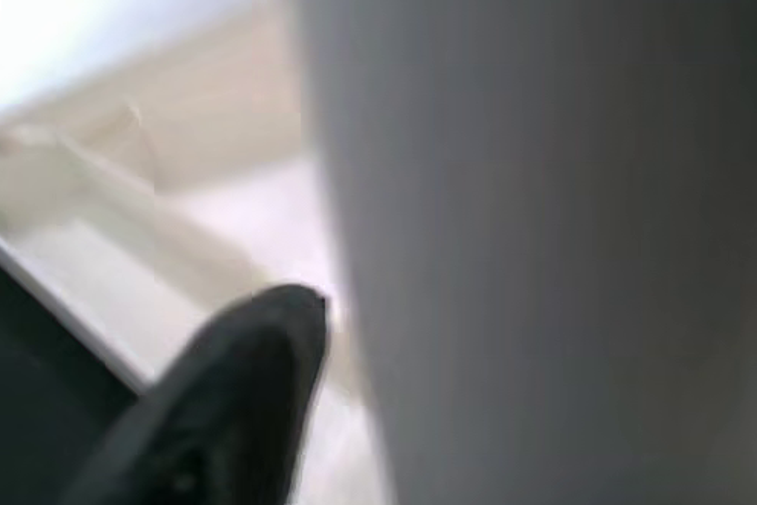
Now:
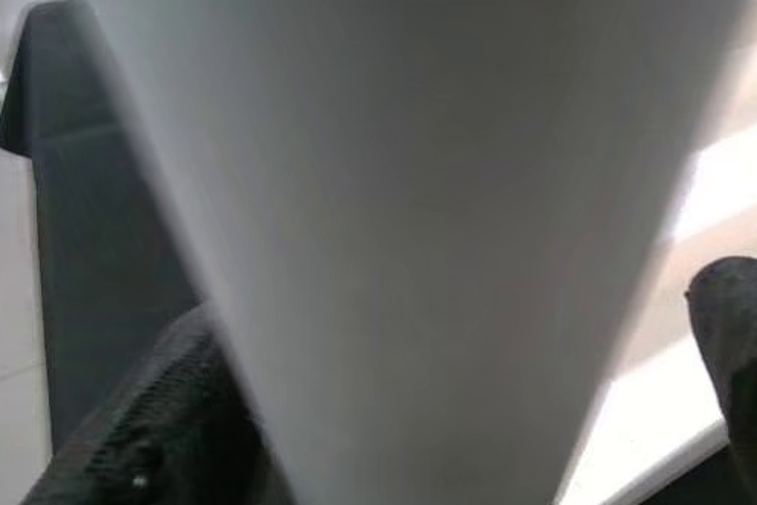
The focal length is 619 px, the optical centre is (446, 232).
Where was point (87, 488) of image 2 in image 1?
out of view
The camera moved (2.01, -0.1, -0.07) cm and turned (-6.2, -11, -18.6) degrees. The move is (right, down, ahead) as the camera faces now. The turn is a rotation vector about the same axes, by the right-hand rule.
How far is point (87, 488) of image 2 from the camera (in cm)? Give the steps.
Same point in image 1: out of view, so can't triangulate
Depth ≈ 6.0 cm
